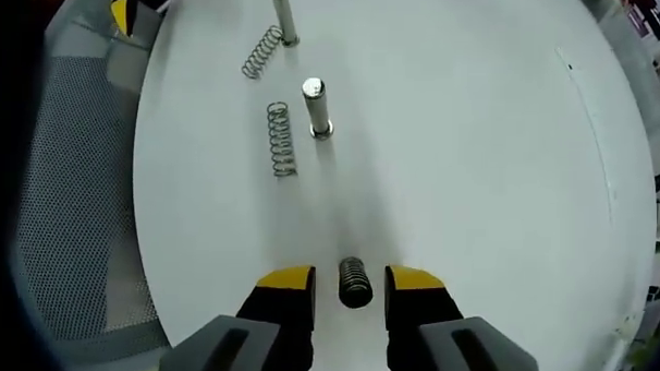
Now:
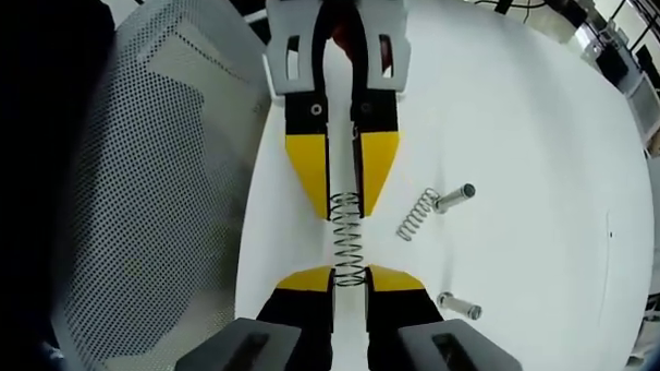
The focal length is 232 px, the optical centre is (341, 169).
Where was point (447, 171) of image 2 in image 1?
[294, 19]
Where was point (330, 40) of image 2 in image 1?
out of view
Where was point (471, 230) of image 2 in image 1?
[332, 54]
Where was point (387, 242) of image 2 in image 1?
[237, 90]
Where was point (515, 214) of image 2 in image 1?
[394, 32]
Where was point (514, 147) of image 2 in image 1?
out of view
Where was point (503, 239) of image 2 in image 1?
[384, 55]
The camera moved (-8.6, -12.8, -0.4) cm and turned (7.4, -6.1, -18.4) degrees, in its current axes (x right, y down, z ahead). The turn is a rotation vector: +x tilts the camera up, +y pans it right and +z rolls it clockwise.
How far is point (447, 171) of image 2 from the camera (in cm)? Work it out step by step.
Match in image 1: (294, 19)
Lens distortion: too large to triangulate
Estimated depth ~ 21.5 cm
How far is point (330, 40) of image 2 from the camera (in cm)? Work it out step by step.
Match in image 1: out of view, so can't triangulate
Estimated depth ~ 27.8 cm
